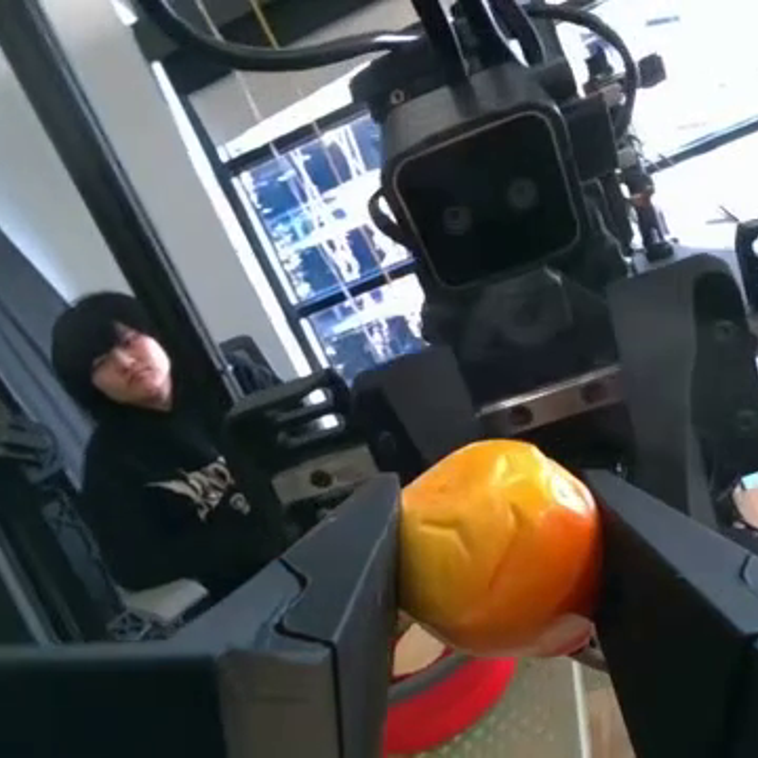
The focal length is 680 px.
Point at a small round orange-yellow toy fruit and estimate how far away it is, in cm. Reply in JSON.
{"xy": [497, 529], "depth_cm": 8.8}
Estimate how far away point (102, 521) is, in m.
1.344
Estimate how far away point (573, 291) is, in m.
0.185
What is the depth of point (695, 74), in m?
3.217
